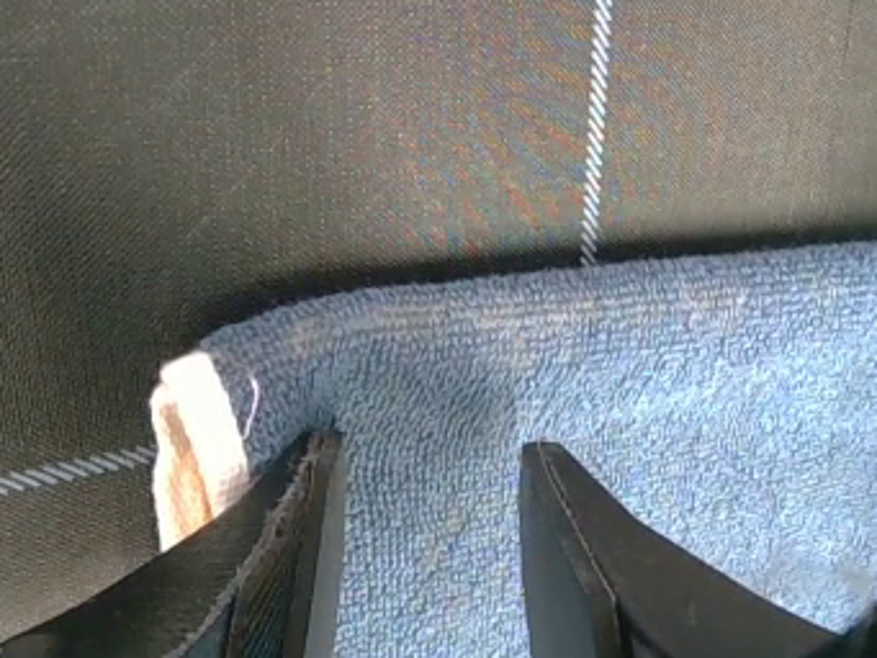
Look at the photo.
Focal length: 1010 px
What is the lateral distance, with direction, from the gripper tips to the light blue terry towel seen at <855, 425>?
The lateral offset of the light blue terry towel seen at <855, 425> from the gripper fingertips is 0.087 m right.
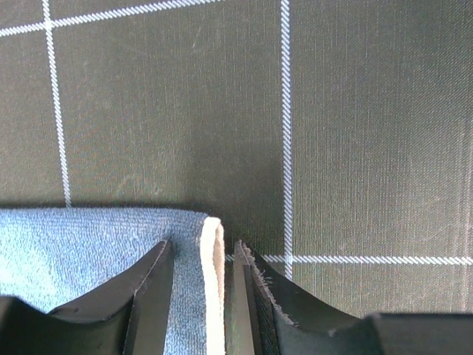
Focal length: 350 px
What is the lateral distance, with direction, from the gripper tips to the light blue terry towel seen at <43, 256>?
The lateral offset of the light blue terry towel seen at <43, 256> from the gripper fingertips is 0.077 m left.
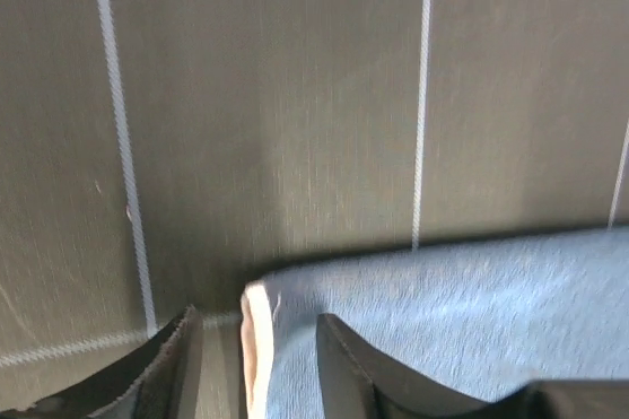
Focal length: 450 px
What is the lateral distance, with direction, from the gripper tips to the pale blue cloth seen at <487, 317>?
The lateral offset of the pale blue cloth seen at <487, 317> from the gripper fingertips is 0.098 m right.
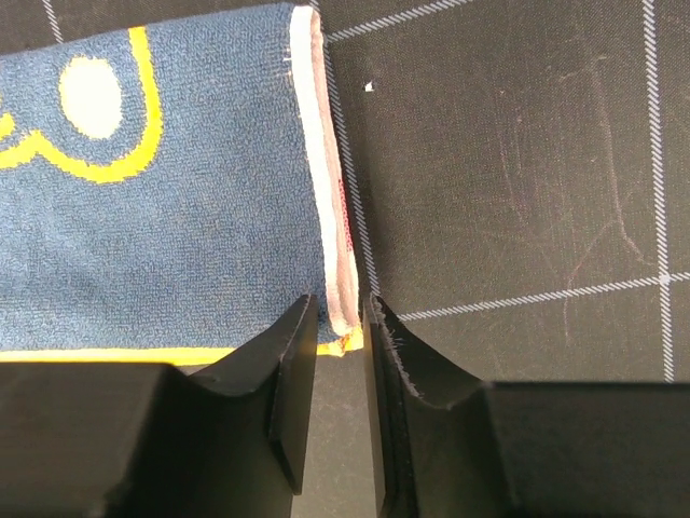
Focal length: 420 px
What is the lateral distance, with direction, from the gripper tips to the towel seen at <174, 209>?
The lateral offset of the towel seen at <174, 209> from the gripper fingertips is 0.061 m left.
